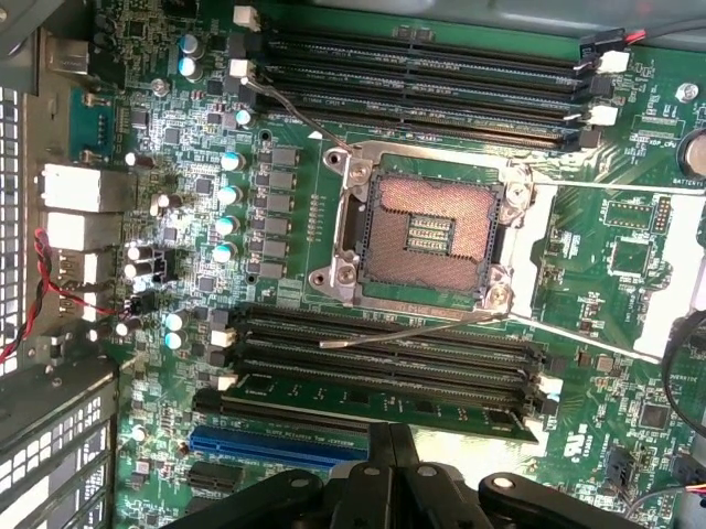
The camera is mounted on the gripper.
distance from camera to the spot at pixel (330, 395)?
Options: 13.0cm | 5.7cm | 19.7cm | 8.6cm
19.7cm
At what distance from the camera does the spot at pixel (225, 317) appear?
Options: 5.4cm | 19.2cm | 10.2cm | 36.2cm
19.2cm
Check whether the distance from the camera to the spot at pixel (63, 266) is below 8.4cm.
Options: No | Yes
No
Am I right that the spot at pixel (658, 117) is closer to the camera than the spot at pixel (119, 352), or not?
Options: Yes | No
Yes
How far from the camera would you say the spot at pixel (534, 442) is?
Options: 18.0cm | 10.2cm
18.0cm
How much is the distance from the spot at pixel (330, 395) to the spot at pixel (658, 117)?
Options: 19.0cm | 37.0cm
19.0cm
